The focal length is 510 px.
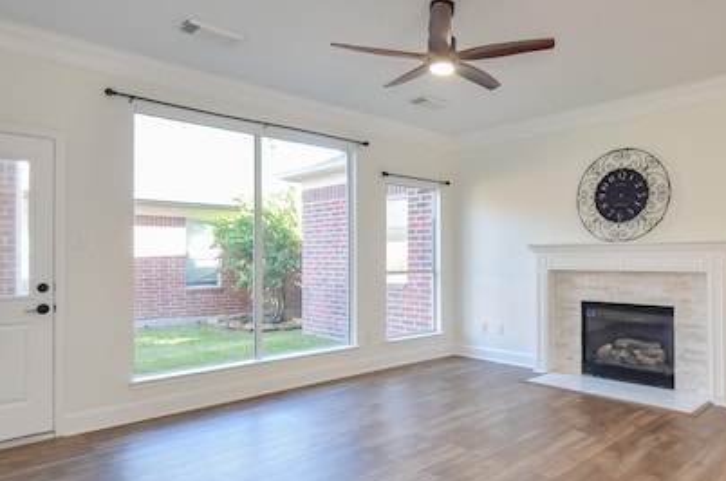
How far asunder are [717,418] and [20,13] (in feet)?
19.1

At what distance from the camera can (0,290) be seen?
12.8 ft

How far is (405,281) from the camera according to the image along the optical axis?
6.30 m

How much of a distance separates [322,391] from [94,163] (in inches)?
107

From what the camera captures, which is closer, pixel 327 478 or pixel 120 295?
pixel 327 478

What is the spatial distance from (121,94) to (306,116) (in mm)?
1660

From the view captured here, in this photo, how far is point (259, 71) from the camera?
178 inches

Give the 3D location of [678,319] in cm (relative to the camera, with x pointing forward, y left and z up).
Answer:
(446, -297, -74)

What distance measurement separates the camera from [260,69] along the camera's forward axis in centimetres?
447

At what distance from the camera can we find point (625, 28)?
3.31m

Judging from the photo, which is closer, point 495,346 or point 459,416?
point 459,416

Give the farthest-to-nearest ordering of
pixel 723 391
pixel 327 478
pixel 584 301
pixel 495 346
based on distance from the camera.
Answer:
1. pixel 495 346
2. pixel 584 301
3. pixel 723 391
4. pixel 327 478

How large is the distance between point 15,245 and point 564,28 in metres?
4.11

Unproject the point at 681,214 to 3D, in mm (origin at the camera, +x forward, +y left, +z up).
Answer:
(4499, -3038, 248)

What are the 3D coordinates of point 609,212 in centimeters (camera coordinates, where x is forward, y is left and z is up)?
(500, -256, 29)

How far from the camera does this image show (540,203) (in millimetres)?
5678

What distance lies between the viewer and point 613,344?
5.01m

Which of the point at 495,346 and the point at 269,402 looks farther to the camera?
the point at 495,346

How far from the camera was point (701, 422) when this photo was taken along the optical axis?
3.67 m

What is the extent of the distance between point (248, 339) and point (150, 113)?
2.17 m

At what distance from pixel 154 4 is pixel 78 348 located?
2.52m

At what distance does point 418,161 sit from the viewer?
630 centimetres

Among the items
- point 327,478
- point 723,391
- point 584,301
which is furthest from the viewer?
point 584,301
